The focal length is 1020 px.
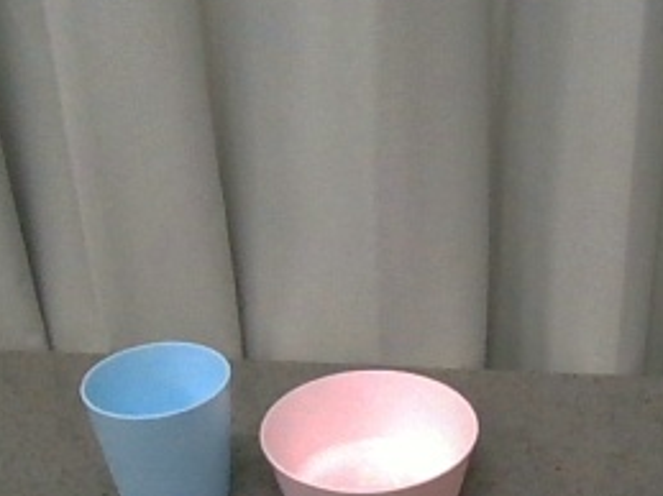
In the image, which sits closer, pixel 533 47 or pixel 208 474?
pixel 208 474

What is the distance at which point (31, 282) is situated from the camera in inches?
29.30

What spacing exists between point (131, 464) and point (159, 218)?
0.198m

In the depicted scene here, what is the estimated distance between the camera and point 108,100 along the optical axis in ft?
2.124

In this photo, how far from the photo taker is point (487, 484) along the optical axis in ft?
1.885

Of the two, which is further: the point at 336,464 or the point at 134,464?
the point at 336,464

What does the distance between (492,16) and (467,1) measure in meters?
0.023

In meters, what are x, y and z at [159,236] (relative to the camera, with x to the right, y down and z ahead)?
(-0.110, -0.006, 0.686)

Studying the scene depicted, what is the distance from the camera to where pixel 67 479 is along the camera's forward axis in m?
0.606

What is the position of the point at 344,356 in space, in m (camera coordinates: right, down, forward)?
(0.010, 0.077, 0.716)

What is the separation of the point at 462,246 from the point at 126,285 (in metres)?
0.227

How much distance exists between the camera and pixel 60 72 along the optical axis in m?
0.643

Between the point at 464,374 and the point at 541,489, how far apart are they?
140mm

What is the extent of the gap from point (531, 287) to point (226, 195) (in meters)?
0.213

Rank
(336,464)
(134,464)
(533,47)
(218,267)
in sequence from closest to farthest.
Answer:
(134,464), (336,464), (533,47), (218,267)

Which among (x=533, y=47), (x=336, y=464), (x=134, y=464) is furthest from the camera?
(x=533, y=47)

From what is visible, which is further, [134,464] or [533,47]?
[533,47]

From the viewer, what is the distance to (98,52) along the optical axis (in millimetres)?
635

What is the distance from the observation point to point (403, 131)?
631mm

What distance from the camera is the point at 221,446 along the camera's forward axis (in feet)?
1.802

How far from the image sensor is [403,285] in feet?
2.213

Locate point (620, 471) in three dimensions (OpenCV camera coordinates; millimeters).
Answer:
(170, 131, 578)

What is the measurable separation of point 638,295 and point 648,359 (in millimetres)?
60
